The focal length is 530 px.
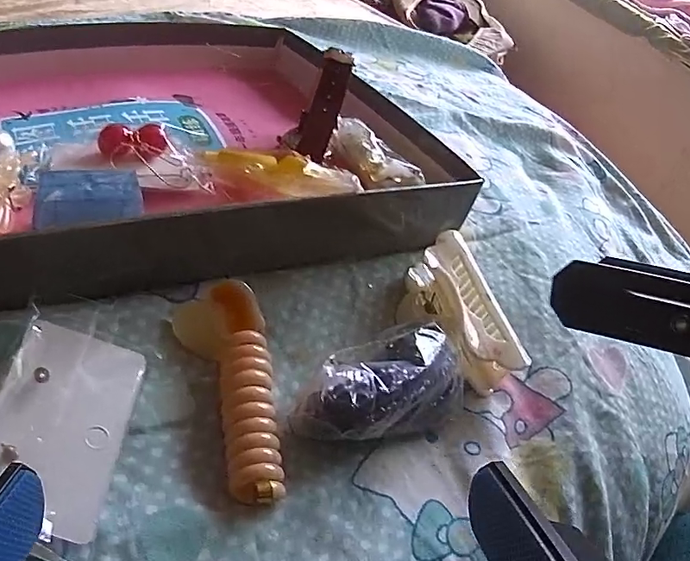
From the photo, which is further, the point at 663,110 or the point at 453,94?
the point at 663,110

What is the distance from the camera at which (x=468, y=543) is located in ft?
0.549

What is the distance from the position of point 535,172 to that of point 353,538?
1.185 ft

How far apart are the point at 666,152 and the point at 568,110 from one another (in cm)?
37.2

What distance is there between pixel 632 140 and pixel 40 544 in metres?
1.804

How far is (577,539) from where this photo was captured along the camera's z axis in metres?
0.082

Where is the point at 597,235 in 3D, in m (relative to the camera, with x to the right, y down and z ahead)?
(0.193, -0.037, 0.372)

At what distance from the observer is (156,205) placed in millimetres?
225

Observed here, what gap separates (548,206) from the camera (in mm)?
372

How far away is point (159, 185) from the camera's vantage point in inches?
8.95

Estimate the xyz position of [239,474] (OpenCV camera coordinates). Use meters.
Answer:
(-0.030, 0.057, 0.147)

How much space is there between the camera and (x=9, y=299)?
15.1 cm

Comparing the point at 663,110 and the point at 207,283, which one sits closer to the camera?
the point at 207,283

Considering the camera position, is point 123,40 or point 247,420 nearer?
point 247,420

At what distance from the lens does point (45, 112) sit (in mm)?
262

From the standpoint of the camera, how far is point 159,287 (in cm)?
19.1

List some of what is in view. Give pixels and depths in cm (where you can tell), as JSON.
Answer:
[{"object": "earring card", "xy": [60, 428], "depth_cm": 12.7}, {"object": "small clear bag", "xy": [375, 160]}, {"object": "blue cube", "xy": [86, 199], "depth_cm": 17.4}, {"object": "box", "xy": [134, 260], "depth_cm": 17.3}, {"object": "beige spiral tie", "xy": [250, 415]}]

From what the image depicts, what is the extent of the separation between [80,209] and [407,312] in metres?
0.142
